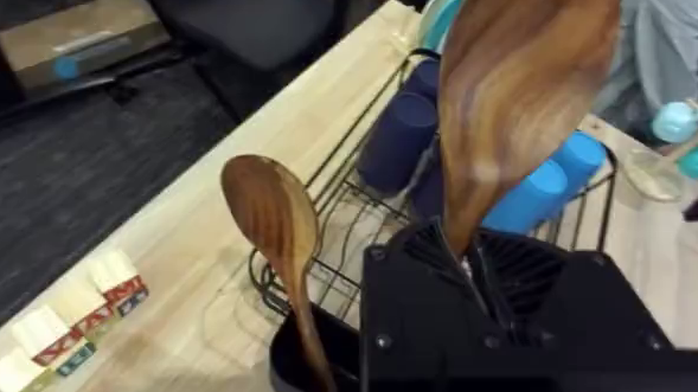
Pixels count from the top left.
**Question:** I'm trying to figure out if the surface at (x=2, y=64) or the surface at (x=385, y=142) is closer to the camera. Which?
**Answer:** Comparing how far the surface at (x=2, y=64) and the surface at (x=385, y=142) are from the camera, the nearer is the surface at (x=385, y=142).

**Question:** Give me the direct distance from the surface at (x=205, y=20) to the surface at (x=226, y=51). In m, please.
**Answer:** The real-world distance between the surface at (x=205, y=20) and the surface at (x=226, y=51) is approximately 0.12m.

**Question:** Which is closest to the camera between the surface at (x=161, y=223) and the surface at (x=226, y=51)?
**Answer:** Of the surface at (x=161, y=223) and the surface at (x=226, y=51), the shallower in depth is the surface at (x=161, y=223).

**Question:** Depth to the surface at (x=325, y=36), please. In m, please.
**Answer:** Measured from the camera, the surface at (x=325, y=36) is 1.47m away.

**Question:** Find the depth of the surface at (x=11, y=244). In m, please.
**Answer:** The range from the camera to the surface at (x=11, y=244) is 1.25m.

**Question:** How far does the surface at (x=205, y=20) lie from the point of view of this shot? In m, please.
**Answer:** From where the picture was taken, the surface at (x=205, y=20) is about 1.33m away.

**Question:** How far is the surface at (x=11, y=244) to the surface at (x=385, y=142)? In m, please.
**Answer:** Going straight from the surface at (x=11, y=244) to the surface at (x=385, y=142) covers 1.29m.

**Question:** Distance between the surface at (x=325, y=36) and the surface at (x=161, y=223) please
In m, please.
**Answer:** The estimated distance from the surface at (x=161, y=223) to the surface at (x=325, y=36) is 1.17m.

